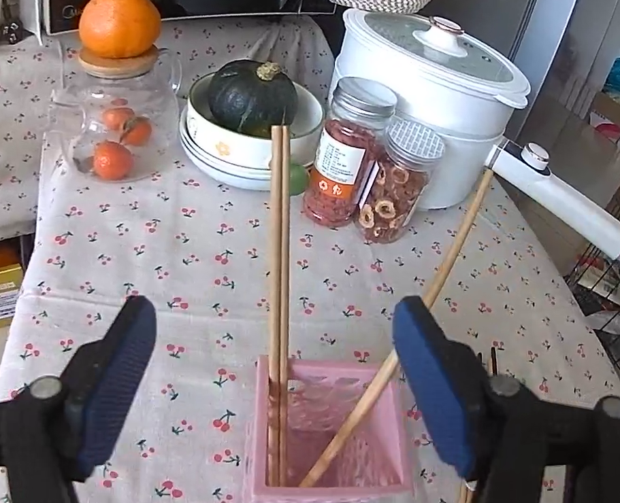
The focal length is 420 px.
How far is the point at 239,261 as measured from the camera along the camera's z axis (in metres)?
0.38

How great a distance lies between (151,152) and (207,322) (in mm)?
230

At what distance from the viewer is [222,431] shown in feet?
0.90

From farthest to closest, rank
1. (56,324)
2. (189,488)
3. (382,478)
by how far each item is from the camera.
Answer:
(56,324) > (189,488) > (382,478)

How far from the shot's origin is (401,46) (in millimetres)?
388

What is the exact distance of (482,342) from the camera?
1.257ft

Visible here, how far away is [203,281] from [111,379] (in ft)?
0.91

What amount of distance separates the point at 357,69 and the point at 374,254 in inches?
7.68

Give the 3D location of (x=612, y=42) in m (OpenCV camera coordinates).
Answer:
(0.875, -0.539, 0.836)

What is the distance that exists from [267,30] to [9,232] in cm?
51.1

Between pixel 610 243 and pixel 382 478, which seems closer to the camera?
pixel 382 478

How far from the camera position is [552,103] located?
0.68 metres

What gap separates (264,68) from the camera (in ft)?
1.33

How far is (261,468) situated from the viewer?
0.17 meters

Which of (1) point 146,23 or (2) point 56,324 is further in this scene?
(1) point 146,23

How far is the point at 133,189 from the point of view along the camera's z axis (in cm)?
40.1

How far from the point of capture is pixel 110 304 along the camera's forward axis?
0.31 m

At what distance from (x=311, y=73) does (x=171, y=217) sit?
43.0 centimetres

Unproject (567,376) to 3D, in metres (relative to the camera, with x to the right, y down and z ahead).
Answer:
(0.274, 0.141, 0.369)

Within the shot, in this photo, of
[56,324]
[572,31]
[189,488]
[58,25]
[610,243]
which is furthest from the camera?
[572,31]

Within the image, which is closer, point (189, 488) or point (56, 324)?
point (189, 488)

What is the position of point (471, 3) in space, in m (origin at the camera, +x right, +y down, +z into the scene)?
(0.289, -0.412, 0.587)

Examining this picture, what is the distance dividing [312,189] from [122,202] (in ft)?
0.64
